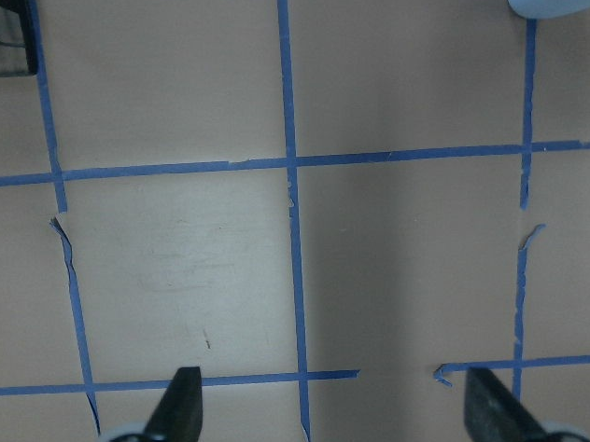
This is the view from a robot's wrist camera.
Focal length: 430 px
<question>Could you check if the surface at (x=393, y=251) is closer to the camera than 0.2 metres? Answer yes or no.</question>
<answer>No.</answer>
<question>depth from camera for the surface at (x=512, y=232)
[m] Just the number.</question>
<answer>0.455</answer>
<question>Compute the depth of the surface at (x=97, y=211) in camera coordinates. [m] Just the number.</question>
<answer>0.450</answer>
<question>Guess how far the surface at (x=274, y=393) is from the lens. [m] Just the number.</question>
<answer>0.488</answer>
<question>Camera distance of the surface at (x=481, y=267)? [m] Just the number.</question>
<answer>0.462</answer>
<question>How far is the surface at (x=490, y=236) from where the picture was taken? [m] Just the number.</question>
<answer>0.456</answer>
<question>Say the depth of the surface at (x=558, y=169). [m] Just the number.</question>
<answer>0.443</answer>
